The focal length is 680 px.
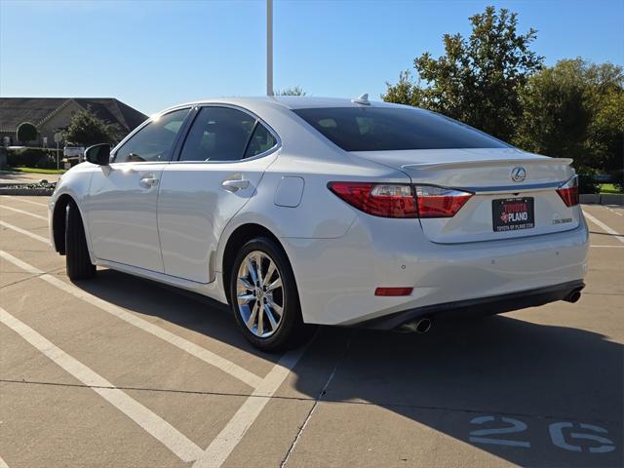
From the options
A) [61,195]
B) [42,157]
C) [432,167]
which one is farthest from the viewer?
[42,157]

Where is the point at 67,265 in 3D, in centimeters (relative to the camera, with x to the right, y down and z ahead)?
(-236, 31, 656)

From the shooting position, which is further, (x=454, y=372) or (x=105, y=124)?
(x=105, y=124)

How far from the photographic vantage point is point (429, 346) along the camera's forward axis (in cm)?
452

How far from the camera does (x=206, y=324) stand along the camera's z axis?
5156 millimetres

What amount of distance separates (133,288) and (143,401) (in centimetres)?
288

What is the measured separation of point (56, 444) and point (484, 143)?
3.16m

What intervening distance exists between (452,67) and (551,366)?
60.9 feet

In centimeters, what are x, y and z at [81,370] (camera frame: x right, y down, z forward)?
(-141, 83, 414)

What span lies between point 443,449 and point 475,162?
159 centimetres

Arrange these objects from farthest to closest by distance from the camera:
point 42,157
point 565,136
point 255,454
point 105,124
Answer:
point 105,124 → point 42,157 → point 565,136 → point 255,454

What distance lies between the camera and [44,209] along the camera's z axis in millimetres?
14156

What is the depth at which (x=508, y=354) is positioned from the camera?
4.34m

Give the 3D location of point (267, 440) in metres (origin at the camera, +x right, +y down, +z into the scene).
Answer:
(-0.21, 0.96, 3.15)

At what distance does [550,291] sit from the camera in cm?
401

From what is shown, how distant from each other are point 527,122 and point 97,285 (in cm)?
1719

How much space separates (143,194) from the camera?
5.32 metres

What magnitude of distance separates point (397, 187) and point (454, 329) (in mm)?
1698

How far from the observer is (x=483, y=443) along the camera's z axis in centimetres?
308

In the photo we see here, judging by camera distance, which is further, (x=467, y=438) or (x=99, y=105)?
(x=99, y=105)

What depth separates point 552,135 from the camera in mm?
20312

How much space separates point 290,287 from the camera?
4012 mm

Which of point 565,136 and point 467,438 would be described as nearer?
point 467,438
